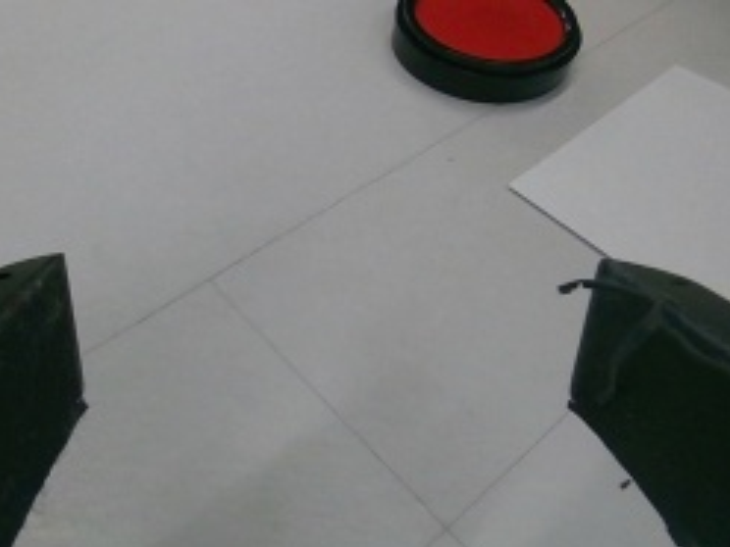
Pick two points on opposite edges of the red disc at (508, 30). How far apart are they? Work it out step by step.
Actual span ≈ 5.2 cm
Edges: (425, 30), (563, 30)
Span in pixels = 563 − 425 = 138 px
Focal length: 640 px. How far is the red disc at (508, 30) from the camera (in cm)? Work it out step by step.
Depth = focal length × actual span ÷ span in pixels = 640 × 5.2 ÷ 138 = 24.1 cm
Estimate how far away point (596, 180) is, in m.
0.211
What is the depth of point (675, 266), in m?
0.193
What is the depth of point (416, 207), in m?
0.202
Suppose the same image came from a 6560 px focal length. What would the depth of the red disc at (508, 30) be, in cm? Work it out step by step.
Depth = focal length × actual span ÷ span in pixels = 6560 × 5.2 ÷ 138 = 247.2 cm
